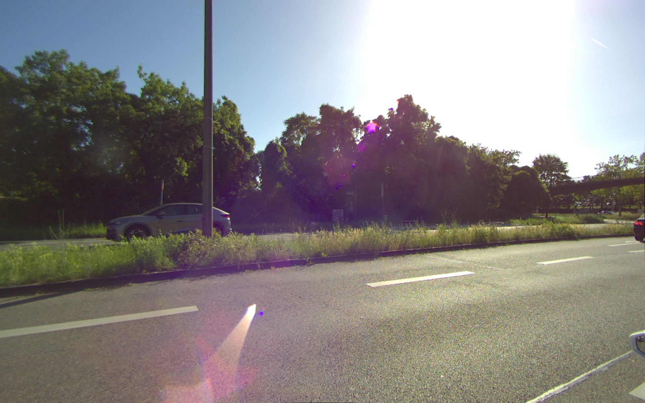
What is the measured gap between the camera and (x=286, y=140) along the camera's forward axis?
154 ft

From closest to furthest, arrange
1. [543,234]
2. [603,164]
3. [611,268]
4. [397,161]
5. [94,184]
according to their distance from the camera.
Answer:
[611,268], [543,234], [94,184], [397,161], [603,164]

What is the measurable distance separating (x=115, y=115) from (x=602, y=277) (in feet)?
78.6

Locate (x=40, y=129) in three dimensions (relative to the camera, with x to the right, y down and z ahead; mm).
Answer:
(-15072, -3768, 17497)

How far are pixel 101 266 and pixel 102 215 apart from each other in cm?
2063

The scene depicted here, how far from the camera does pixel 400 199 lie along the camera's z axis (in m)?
36.0

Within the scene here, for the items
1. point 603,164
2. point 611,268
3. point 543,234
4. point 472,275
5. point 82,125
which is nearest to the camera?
point 472,275

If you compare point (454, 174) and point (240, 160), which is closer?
point (240, 160)

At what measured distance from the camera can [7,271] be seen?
5373mm

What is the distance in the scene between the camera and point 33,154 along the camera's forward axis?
18538 millimetres

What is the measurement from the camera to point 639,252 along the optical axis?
1165 centimetres

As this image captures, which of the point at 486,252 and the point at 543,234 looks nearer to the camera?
the point at 486,252

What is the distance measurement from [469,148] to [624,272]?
1527 inches

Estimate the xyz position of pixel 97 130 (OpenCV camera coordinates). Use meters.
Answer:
(-13.43, -4.16, 19.54)

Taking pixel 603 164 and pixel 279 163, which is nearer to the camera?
pixel 279 163

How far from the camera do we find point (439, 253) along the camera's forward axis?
1020cm

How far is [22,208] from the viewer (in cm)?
2109

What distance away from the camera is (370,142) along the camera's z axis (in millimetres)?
37185

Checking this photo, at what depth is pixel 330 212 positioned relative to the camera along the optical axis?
3220cm

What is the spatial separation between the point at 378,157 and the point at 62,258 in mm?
32922

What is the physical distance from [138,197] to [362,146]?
23.6m

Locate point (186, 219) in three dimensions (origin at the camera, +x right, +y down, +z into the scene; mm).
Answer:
(-5451, 585, 13063)

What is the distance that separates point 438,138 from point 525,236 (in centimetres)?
2590
